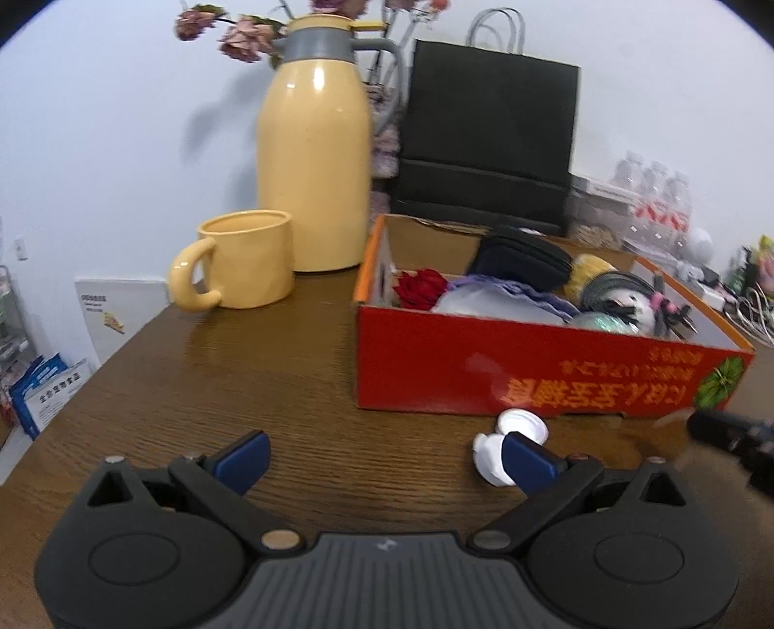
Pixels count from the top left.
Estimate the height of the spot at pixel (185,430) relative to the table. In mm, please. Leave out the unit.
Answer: 0
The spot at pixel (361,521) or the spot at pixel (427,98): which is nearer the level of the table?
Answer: spot at pixel (361,521)
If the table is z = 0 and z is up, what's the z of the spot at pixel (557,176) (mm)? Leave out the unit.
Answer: 133
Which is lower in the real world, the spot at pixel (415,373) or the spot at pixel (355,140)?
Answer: spot at pixel (415,373)
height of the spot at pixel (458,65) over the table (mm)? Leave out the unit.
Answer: 282
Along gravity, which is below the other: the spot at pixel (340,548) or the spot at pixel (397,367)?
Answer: spot at pixel (397,367)
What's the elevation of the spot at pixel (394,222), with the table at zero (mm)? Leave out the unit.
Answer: 63
